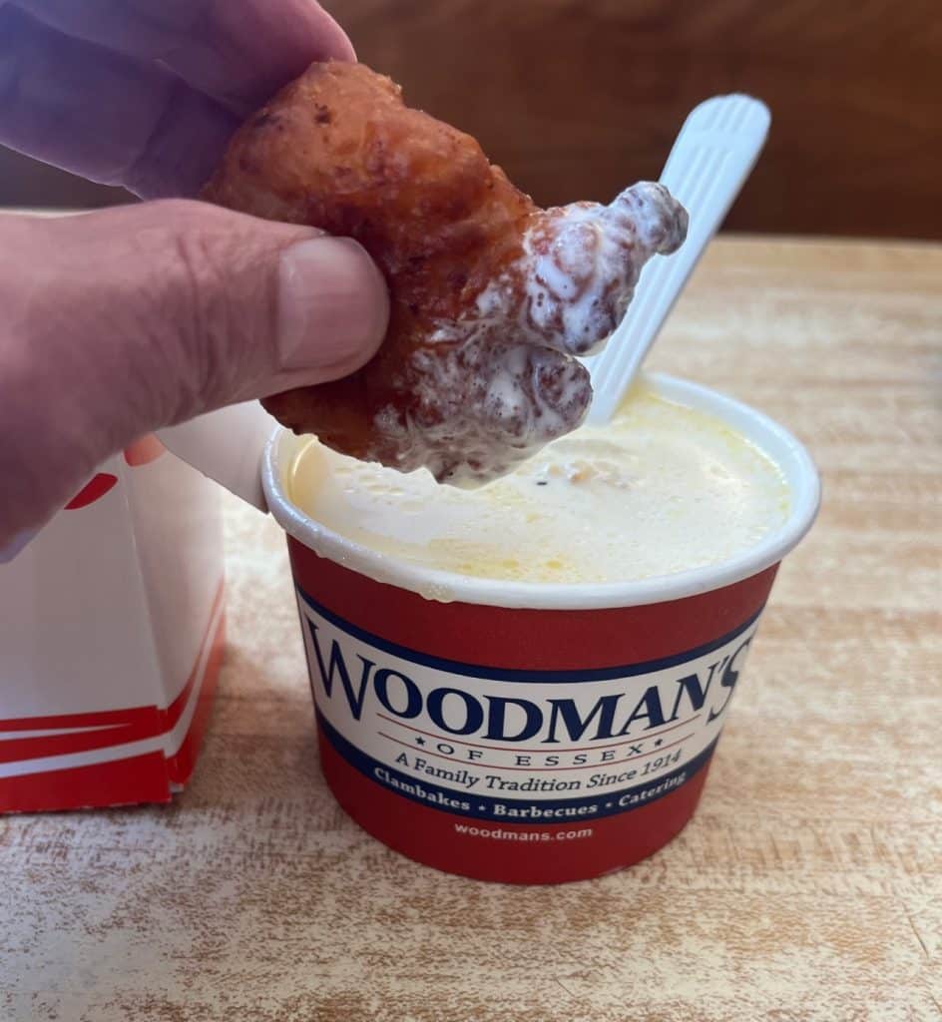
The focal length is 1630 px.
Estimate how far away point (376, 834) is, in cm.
30.5
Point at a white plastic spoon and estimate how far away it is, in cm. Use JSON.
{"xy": [705, 202], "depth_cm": 32.7}
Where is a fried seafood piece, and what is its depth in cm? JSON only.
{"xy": [444, 273], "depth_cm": 24.3}
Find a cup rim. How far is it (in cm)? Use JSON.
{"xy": [581, 594], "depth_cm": 26.1}
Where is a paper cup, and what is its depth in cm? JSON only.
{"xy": [528, 687], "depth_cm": 27.1}
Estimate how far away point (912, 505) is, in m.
0.421
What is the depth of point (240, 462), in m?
0.293
